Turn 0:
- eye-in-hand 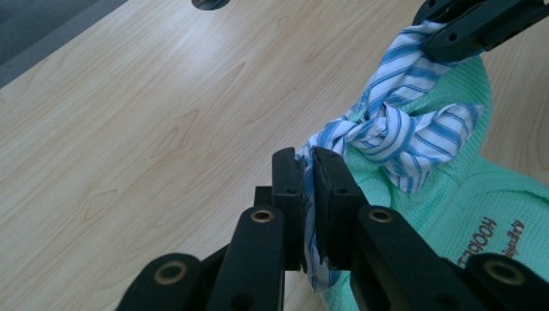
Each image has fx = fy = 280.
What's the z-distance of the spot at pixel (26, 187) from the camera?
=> 23.6 centimetres
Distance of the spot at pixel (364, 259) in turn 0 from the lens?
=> 6.8 centimetres
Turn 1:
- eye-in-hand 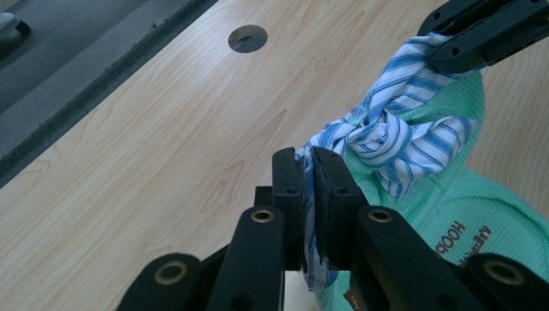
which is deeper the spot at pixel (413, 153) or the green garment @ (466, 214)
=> the green garment @ (466, 214)
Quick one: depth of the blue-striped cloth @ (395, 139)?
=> 9.9 centimetres
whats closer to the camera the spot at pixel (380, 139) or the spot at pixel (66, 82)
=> the spot at pixel (380, 139)
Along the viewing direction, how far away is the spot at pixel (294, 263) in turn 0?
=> 7.7 centimetres
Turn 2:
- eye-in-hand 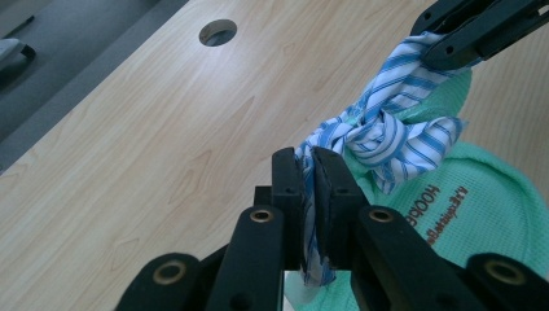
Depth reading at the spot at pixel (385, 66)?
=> 10.2 centimetres
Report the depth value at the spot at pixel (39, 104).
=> 114.4 centimetres
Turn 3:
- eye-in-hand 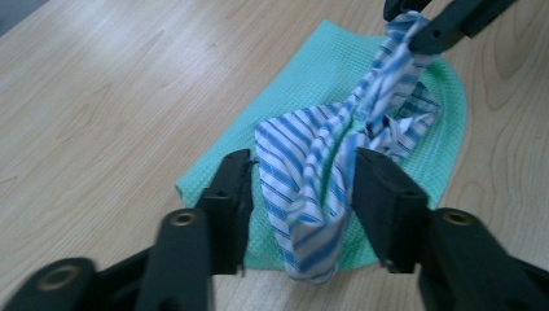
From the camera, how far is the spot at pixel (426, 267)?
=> 6.9 centimetres
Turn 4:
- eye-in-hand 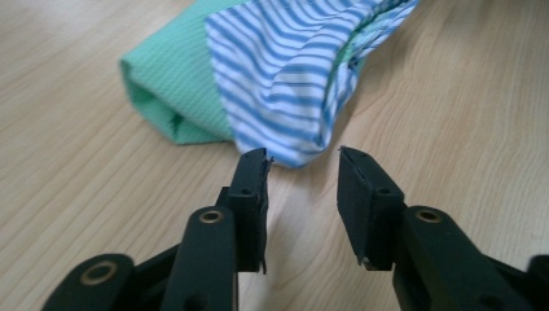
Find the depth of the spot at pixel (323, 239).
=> 12.8 centimetres
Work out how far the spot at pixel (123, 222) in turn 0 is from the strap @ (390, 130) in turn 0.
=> 21.0 centimetres
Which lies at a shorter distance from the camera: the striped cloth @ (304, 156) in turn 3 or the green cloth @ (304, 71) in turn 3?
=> the striped cloth
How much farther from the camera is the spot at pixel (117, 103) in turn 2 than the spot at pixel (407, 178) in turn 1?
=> 20.0 centimetres
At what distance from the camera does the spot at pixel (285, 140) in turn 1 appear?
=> 27.7 centimetres
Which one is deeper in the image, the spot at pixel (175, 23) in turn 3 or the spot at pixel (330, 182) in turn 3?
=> the spot at pixel (175, 23) in turn 3
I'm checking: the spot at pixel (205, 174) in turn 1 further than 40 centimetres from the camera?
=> no
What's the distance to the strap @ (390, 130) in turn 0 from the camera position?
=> 9.7 centimetres
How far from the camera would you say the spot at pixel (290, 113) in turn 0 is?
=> 26.0 centimetres
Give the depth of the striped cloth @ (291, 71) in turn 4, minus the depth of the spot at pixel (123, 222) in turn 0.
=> -8.1 centimetres
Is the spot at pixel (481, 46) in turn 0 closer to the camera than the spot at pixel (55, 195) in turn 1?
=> yes
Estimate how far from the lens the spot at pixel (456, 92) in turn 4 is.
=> 16.3 centimetres
